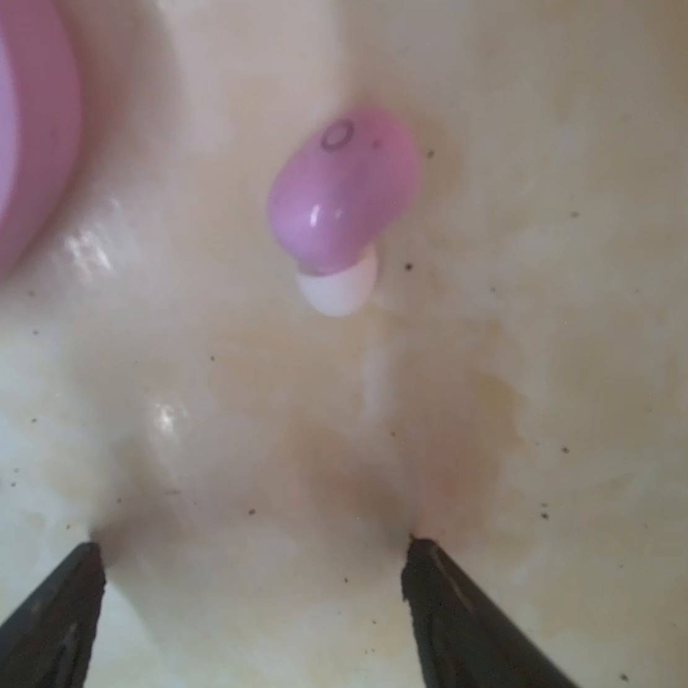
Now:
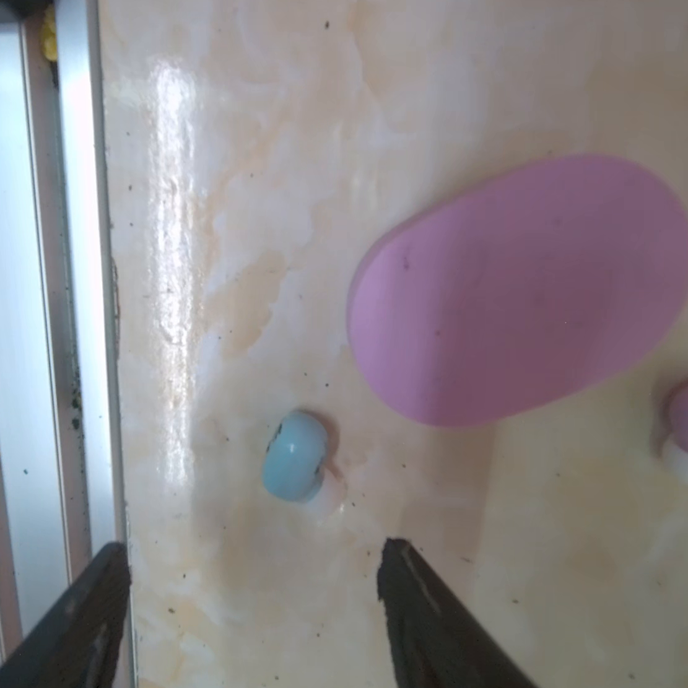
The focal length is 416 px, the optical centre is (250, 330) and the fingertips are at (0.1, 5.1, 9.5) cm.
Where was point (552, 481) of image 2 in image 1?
[210, 367]
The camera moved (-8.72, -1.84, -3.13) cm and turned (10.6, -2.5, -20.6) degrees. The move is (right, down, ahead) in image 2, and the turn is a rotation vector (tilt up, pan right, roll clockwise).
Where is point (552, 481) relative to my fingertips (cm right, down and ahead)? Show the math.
Match in image 1: (210, 367)
Lens distortion: small
Corrected for the turn = (210, 367) rotated by (-10.6, 2.5, 20.6) degrees = (202, 431)
Disparity in x = 202 - 552 = -350 px
Pixels from centre = 202 - 250 = -48 px
Depth = (focal length * move right - pixels from centre * move ahead) / disparity = (416 * (-8.72) - (-48) * (-3.13)) / (-350) = (-3627.52 - 150.24) / (-350) = -3777.76 / (-350) = 10.8 cm
Right of the camera ≈ 7.8 cm
Down from the camera ≈ 3.7 cm
Offset = (right, down, depth) - fingertips = (7.8, 3.7, 10.8) - (0.1, 5.1, 9.5) = (7.7, -1.4, 1.3) cm
Would closing now pinch that exact spot? no
